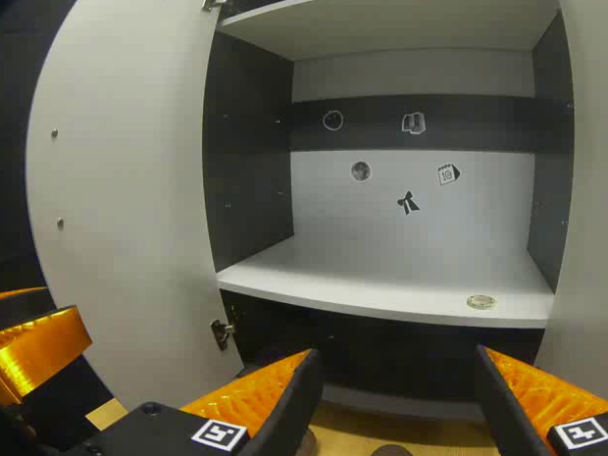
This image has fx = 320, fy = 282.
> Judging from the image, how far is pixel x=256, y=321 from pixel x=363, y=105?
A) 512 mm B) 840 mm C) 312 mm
A
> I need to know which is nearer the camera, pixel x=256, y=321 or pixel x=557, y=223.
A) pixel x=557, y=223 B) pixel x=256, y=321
A
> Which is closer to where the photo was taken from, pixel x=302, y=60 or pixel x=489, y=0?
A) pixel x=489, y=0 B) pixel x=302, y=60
A
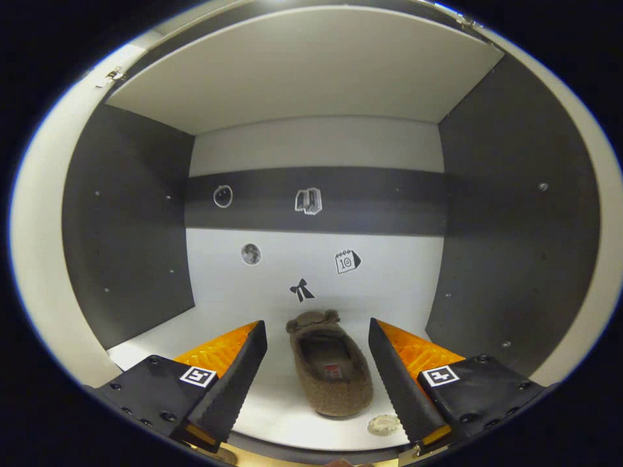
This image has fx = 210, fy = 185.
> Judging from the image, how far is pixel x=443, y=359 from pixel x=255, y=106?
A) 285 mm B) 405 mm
B
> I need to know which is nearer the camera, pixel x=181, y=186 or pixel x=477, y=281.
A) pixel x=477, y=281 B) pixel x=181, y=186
A
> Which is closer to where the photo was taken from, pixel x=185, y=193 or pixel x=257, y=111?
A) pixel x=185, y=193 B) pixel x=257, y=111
B
